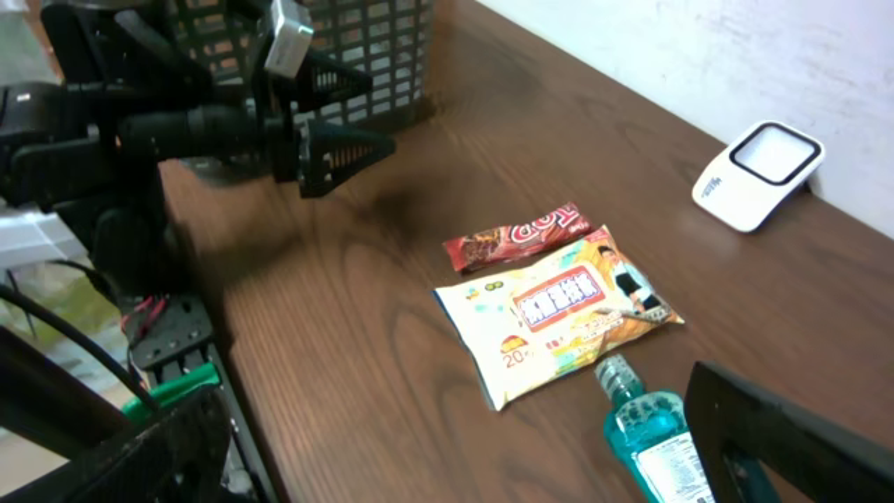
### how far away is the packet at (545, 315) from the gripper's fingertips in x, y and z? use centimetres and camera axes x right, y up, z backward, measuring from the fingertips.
(9.9, -2.9, -34.3)

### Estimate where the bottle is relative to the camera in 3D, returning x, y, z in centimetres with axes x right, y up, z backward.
(16.7, -14.8, -36.6)

